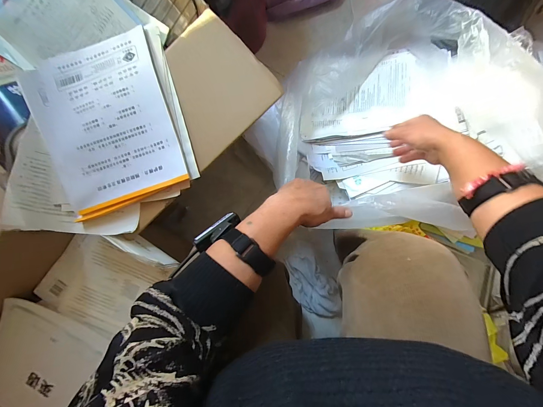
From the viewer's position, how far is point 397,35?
63.3cm

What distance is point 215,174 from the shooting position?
762 millimetres

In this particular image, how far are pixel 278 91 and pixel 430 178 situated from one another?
40.8 cm

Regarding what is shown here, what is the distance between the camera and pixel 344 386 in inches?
7.63

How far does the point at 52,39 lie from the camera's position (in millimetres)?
481

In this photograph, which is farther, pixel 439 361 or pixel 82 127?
pixel 82 127

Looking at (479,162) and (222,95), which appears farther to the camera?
(222,95)

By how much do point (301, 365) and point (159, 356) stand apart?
11.8 centimetres

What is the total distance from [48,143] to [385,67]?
0.73 meters

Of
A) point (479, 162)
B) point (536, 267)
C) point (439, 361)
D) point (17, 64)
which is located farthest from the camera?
point (17, 64)

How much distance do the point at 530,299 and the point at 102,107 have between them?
1.977 ft

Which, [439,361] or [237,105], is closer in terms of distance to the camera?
[439,361]

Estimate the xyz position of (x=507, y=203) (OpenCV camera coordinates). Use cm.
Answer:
(27.0, 0.0, 29.6)

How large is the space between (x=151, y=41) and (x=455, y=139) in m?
0.49

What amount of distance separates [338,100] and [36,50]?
25.68 inches

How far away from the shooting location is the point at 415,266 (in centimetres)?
27.3

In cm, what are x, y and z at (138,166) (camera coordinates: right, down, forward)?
(-21.0, -5.9, 40.6)

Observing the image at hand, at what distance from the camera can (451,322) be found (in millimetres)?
252

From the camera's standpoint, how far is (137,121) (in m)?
0.41

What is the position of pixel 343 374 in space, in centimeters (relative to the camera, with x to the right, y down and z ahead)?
(5.6, 13.3, 20.2)

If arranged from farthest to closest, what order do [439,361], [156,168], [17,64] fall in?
[17,64]
[156,168]
[439,361]

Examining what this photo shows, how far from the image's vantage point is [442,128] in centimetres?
38.1

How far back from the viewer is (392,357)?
21.2cm
